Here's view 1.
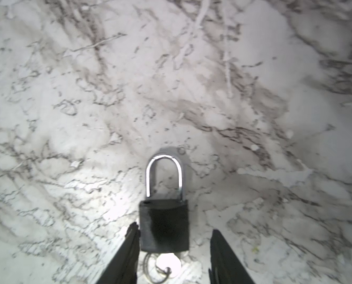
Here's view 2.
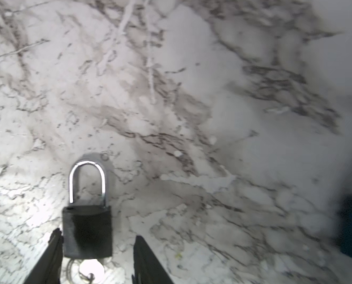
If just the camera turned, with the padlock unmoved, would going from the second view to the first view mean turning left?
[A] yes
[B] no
A
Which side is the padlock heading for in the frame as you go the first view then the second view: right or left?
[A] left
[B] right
A
